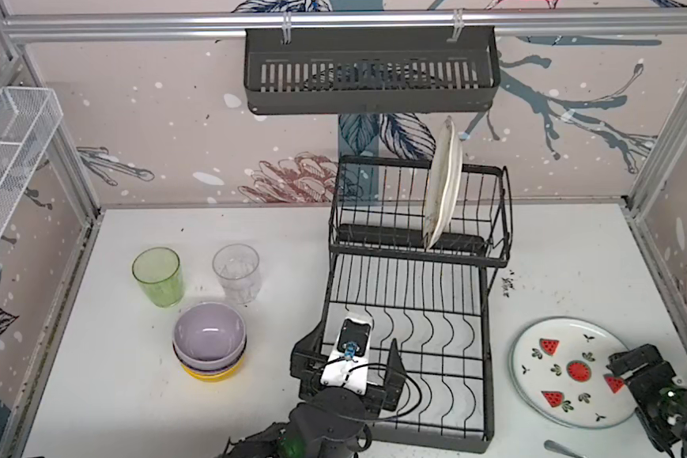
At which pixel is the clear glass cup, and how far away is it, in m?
(236, 265), 1.085 m
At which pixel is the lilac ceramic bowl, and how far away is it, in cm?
(211, 337), 95.2 cm
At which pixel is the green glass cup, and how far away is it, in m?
(157, 270), 1.027 m
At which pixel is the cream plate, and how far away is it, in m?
(443, 192), 0.766 m
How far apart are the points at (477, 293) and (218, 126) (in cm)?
58.9
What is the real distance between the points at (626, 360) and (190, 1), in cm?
86.5
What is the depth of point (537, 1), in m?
0.954
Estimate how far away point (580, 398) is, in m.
0.927
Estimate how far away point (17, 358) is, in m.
1.020
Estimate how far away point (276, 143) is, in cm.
117.4
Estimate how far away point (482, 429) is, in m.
0.891
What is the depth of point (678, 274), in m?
1.135
